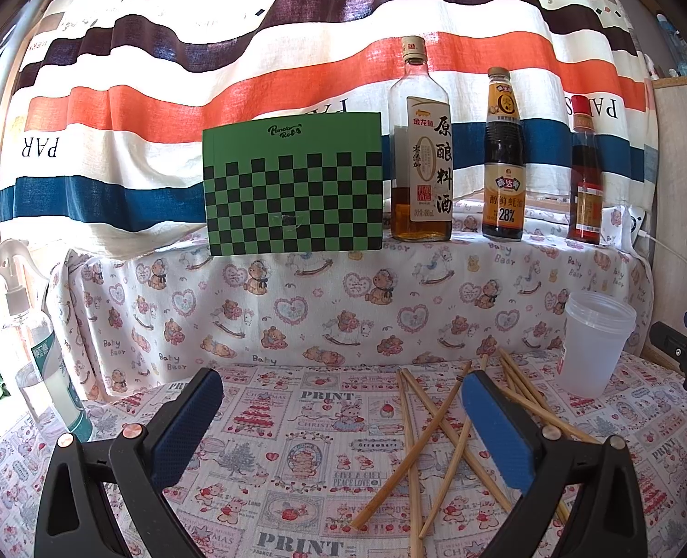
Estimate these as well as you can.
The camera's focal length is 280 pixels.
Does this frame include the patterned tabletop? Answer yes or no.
yes
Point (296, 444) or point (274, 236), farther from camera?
point (274, 236)
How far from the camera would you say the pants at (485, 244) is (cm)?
not visible
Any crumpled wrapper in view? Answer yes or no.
no
